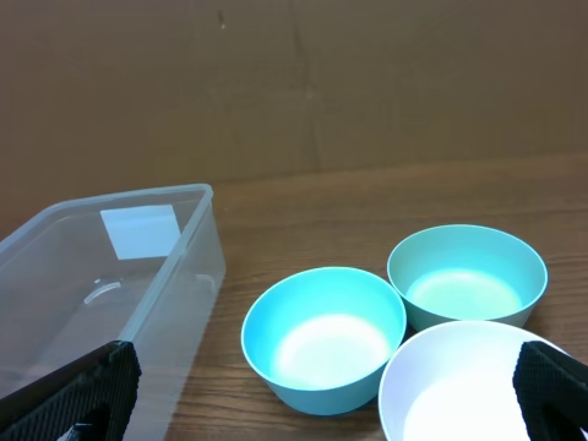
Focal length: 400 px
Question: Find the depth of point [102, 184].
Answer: 71.9 centimeters

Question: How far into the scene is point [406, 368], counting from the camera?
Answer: 25.3 centimeters

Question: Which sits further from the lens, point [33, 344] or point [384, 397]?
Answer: Point [33, 344]

